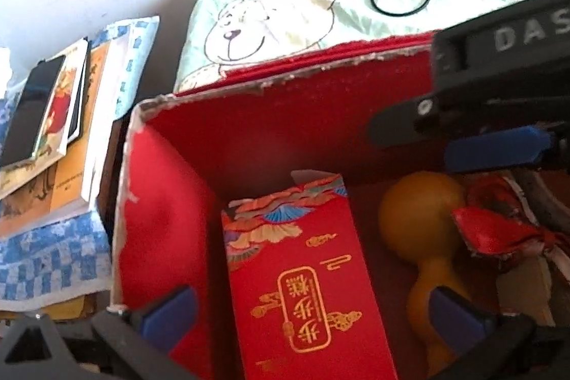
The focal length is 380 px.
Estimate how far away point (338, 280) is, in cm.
20.4
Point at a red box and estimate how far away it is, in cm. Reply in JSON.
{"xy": [310, 333], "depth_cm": 19.4}
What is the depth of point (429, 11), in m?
0.349
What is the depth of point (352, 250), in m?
0.210
